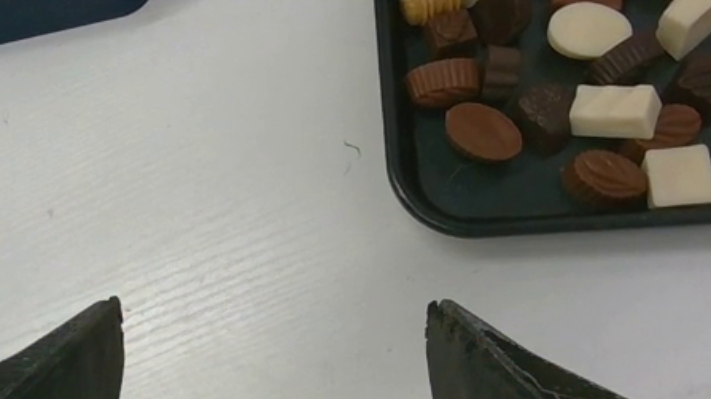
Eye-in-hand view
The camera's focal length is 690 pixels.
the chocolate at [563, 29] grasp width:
4 cm
